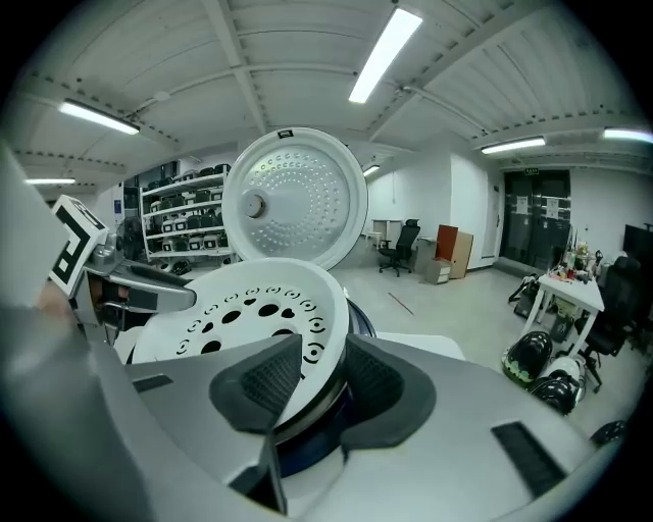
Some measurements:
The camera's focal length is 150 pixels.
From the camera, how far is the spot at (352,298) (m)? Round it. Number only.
2.1
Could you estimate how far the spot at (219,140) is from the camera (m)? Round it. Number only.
2.2
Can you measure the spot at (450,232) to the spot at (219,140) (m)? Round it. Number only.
4.6
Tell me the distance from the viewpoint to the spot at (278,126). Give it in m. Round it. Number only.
2.3
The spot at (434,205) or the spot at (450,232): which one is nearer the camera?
spot at (450,232)
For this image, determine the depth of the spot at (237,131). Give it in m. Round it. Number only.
2.2
